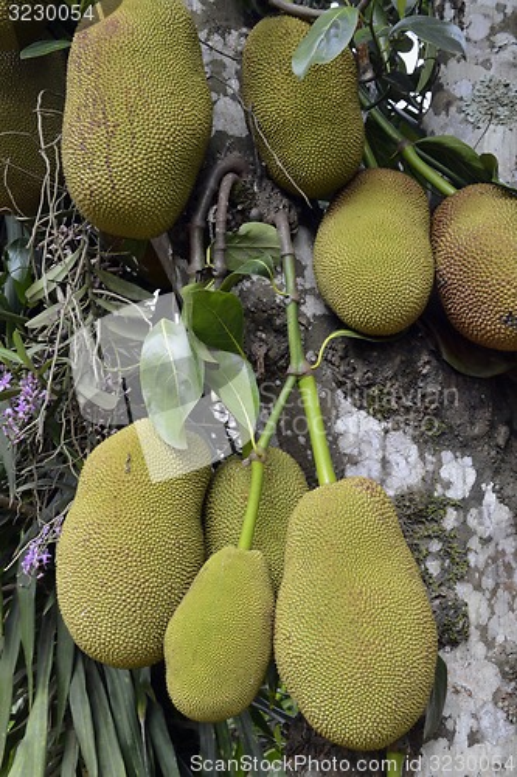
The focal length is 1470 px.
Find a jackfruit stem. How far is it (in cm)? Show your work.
Pixel: (300, 359)
Edges: (278, 213), (322, 484)
Size in pixels = √((322 - 278)² + (484 - 213)²) = 275 px
Physical size ≈ 37.0 cm
Depth = focal length · physical size / size in pixels = 1470 · 37.0 / 275 = 197.8 cm
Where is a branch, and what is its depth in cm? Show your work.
Pixel: (204, 209)
Edges: (188, 272), (232, 154)
Size in pixels = √((232 - 188)² + (272 - 154)²) = 126 px
Physical size ≈ 18.4 cm
Depth = focal length · physical size / size in pixels = 1470 · 18.4 / 126 = 214.7 cm
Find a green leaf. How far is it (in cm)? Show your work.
Pixel: (170, 379)
Edges: (166, 319), (174, 446)
Size in pixels = √((174 - 166)² + (446 - 319)²) = 127 px
Physical size ≈ 17.0 cm
Depth = focal length · physical size / size in pixels = 1470 · 17.0 / 127 = 196.8 cm
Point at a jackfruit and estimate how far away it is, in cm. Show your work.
Pixel: (353, 617)
Edges: (340, 480), (368, 748)
Size in pixels = √((368 - 340)² + (748 - 480)²) = 269 px
Physical size ≈ 32.5 cm
Depth = focal length · physical size / size in pixels = 1470 · 32.5 / 269 = 177.6 cm
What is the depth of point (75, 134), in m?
2.037
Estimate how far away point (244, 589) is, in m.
1.832
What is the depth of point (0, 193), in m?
2.561
